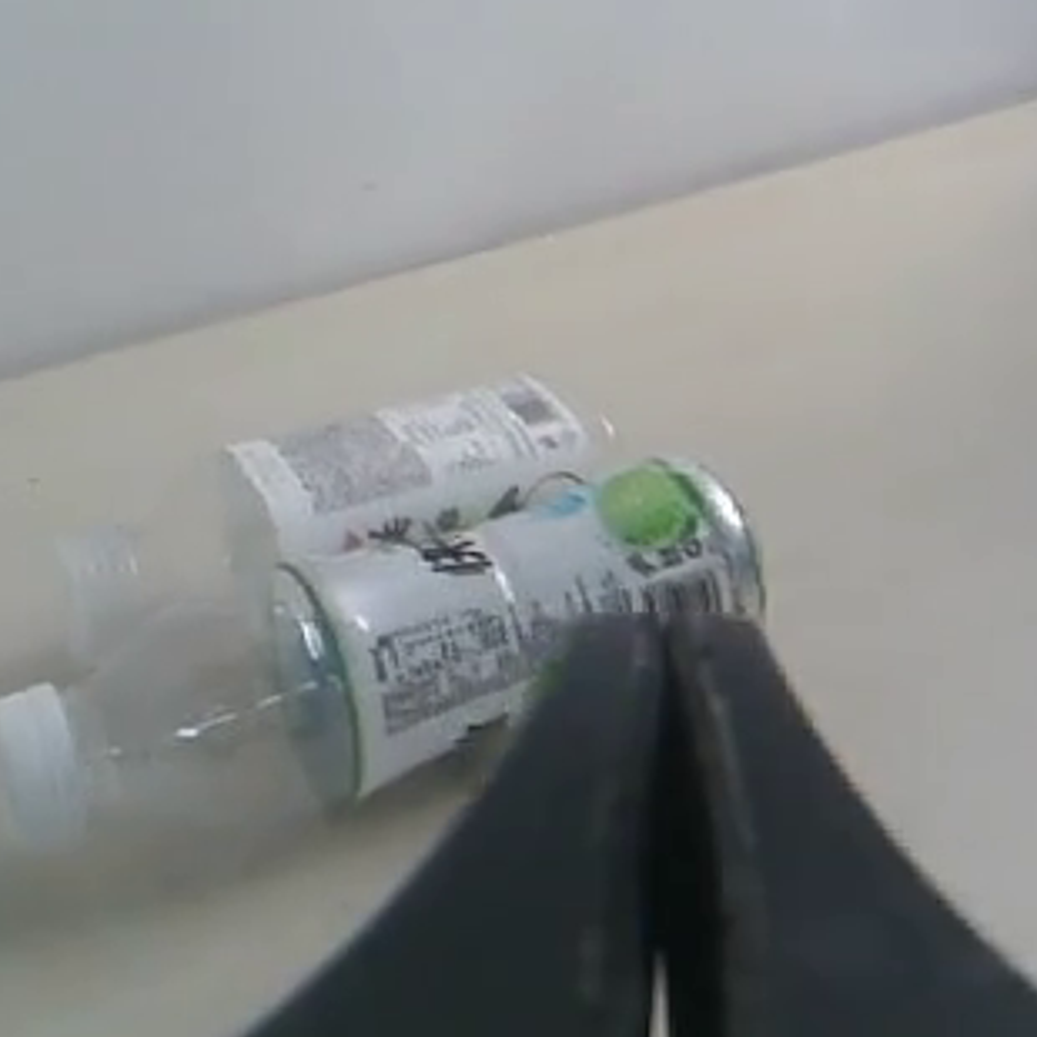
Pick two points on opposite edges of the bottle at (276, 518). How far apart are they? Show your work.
Actual size ~ 16.9 cm
Endpoints: (71, 606), (560, 398)
Size in the image = sqrt((560 - 71)**2 + (606 - 398)**2) = 531 px
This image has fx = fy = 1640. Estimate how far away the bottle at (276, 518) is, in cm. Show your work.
Depth = focal length * actual size / size in the image = 1640 * 16.9 / 531 = 52.2 cm
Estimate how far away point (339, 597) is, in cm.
45.7
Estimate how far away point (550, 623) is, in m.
0.48
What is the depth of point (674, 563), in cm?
49.6
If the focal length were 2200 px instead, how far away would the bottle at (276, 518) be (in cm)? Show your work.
Depth = focal length * actual size / size in the image = 2200 * 16.9 / 531 = 70.0 cm
